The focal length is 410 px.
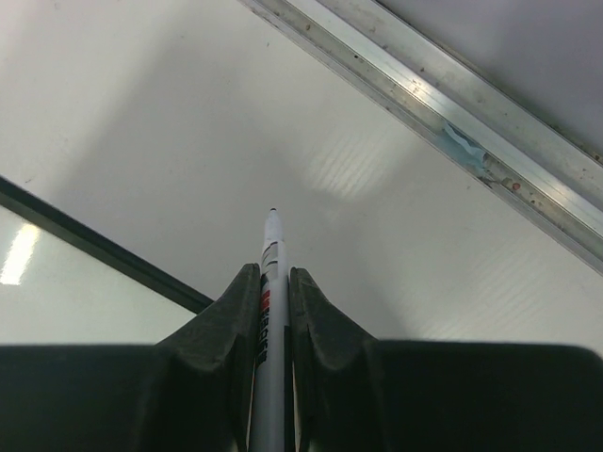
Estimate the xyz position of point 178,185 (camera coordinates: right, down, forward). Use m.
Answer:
(-0.076, -0.025, 0.248)

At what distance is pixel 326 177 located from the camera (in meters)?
0.223

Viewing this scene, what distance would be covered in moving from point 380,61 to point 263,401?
18.3cm

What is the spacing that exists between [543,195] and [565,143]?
0.037m

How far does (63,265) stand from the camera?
284mm

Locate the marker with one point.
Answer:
[271,235]

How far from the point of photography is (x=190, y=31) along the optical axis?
0.229m

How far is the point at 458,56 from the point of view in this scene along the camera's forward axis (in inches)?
8.98

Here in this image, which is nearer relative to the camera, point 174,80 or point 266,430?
point 266,430

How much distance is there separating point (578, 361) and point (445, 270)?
19.1 centimetres

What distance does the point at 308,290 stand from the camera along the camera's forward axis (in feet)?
0.378

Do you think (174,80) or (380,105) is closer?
(380,105)

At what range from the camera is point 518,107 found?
22.3 centimetres

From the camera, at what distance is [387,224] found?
21.9cm

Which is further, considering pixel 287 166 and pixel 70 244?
pixel 70 244

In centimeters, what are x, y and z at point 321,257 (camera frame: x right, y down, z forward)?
(1.1, 1.8, 23.2)

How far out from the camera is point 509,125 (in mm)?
222

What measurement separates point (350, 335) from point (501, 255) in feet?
0.501
